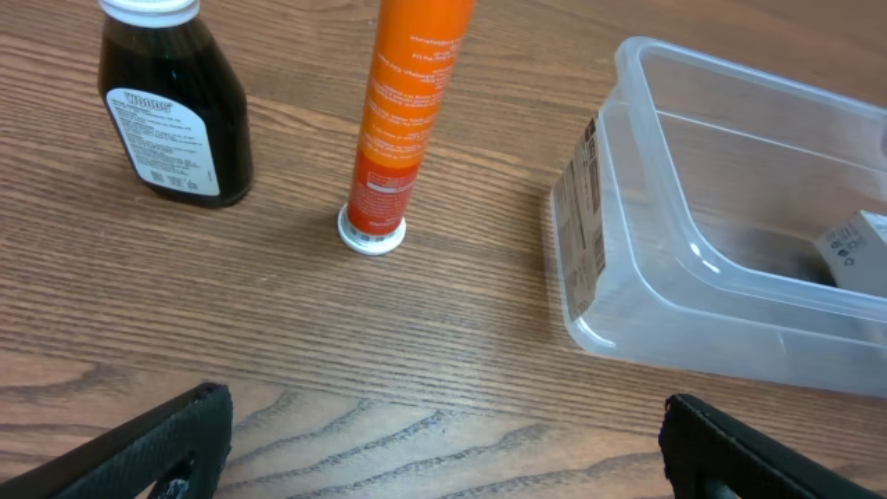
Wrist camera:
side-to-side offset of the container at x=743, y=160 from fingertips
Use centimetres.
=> Around 17.8 centimetres right.
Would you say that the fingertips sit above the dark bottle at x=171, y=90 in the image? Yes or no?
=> No.
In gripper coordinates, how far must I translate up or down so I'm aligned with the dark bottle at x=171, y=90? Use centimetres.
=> The up/down offset of the dark bottle at x=171, y=90 from the tool axis, in the end effector's frame, is 5.4 centimetres up.
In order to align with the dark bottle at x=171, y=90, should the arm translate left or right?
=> Left.
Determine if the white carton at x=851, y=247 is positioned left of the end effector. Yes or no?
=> No
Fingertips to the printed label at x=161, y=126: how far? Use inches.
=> Something like 6.0 inches.
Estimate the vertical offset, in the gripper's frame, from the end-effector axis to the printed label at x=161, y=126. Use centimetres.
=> Move 4.0 centimetres up.
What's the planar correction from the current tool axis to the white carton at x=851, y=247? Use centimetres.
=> Move the gripper 26.2 centimetres right and 5.2 centimetres down.
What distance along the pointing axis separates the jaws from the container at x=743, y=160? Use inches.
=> About 7.5 inches, forward only.
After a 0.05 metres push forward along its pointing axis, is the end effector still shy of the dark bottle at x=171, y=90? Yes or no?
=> Yes
